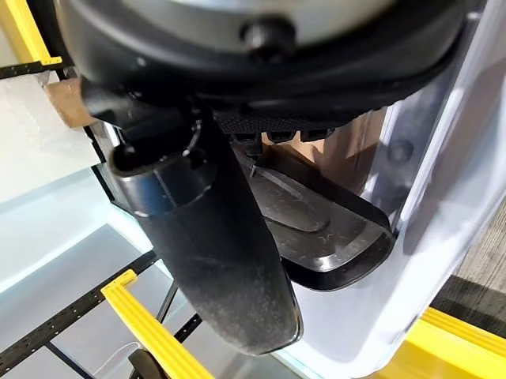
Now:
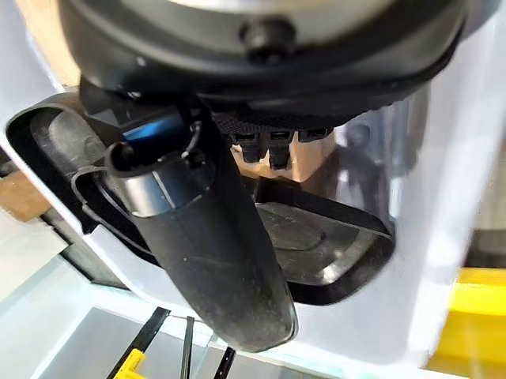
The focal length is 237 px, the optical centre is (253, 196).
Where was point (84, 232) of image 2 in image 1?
hidden
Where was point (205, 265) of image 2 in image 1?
on the gripper
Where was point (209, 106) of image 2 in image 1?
on the gripper
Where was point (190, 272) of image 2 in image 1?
on the gripper
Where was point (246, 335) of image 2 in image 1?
on the gripper
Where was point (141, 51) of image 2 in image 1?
on the gripper
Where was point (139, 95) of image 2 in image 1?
on the gripper
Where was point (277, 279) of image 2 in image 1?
on the gripper
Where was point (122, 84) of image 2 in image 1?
on the gripper
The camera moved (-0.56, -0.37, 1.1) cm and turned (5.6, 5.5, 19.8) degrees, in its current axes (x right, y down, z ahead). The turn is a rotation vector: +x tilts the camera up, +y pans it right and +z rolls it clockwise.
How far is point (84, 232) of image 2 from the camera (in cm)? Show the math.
In image 1: hidden, so can't triangulate
Depth by eye ≈ 33.4 cm
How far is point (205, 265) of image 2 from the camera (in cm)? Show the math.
In image 1: it moves with the camera, so can't triangulate
Depth by eye ≈ 6.7 cm
